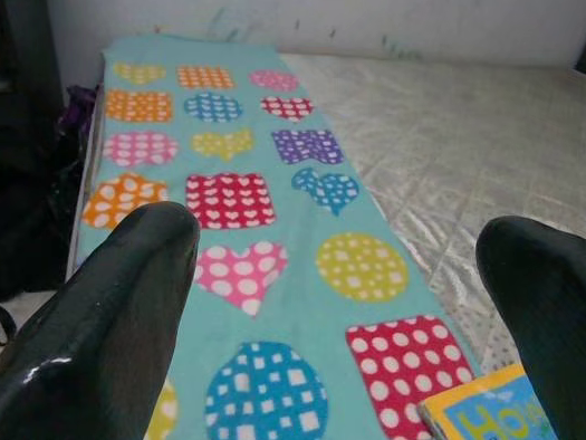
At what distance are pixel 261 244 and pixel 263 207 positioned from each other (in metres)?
0.086

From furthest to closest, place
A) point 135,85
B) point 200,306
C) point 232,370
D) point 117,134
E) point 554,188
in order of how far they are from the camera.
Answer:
point 135,85 > point 554,188 > point 117,134 > point 200,306 > point 232,370

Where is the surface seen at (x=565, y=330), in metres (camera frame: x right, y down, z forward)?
(0.044, 0.018, 0.072)

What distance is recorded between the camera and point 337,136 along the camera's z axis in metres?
0.950

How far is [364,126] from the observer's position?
1.008 metres

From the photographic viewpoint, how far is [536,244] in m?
0.081

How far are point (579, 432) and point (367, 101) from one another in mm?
1129

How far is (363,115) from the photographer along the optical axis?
106.1 cm

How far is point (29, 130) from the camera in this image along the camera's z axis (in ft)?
3.150

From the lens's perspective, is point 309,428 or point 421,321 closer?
point 309,428

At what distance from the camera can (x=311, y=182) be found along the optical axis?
0.781m

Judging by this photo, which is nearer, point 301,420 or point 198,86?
point 301,420

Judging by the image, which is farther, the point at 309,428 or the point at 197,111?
the point at 197,111

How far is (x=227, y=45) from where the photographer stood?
1289 millimetres

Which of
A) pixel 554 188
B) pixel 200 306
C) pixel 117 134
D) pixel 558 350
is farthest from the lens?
pixel 554 188

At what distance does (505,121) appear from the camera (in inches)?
45.60

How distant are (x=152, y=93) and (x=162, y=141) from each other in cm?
20.4

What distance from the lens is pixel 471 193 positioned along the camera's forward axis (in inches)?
32.88

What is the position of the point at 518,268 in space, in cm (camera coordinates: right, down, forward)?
(4.3, 0.9, 8.5)

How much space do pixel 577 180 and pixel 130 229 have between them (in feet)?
3.515

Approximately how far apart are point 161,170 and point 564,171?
842 mm

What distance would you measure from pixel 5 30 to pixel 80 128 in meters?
0.290

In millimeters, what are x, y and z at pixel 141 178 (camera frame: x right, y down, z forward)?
(-236, -66, 715)
